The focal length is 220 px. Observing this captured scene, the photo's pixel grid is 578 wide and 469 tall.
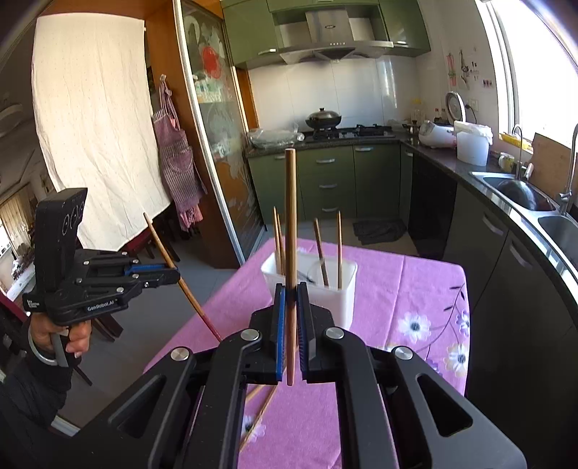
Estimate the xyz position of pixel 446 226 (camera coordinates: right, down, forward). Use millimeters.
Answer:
(835, -62, 952)

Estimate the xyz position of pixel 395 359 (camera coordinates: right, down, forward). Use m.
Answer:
(0.038, 0.043, 0.063)

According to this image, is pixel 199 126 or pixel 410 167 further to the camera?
pixel 410 167

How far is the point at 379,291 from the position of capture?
45.6 centimetres

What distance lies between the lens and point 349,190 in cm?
181.6

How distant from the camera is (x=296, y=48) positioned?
1276 mm

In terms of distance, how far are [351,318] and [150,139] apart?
142.7 cm

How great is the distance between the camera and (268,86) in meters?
1.85

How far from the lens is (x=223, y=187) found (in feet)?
4.70

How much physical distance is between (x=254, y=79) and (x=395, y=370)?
244.0cm

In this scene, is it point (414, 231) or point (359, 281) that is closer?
point (359, 281)

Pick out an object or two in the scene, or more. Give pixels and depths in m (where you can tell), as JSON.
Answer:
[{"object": "apron", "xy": [177, 155], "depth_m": 1.191}, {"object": "wok", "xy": [323, 119], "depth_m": 1.645}, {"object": "lighter chopstick", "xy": [290, 217]}]

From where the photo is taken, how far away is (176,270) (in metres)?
0.21

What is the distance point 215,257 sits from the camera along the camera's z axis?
1759 millimetres

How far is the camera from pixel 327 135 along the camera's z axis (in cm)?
175.0

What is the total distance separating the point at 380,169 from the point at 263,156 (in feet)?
3.17

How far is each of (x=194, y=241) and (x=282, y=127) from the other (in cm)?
152.9

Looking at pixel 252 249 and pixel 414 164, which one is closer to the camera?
pixel 414 164
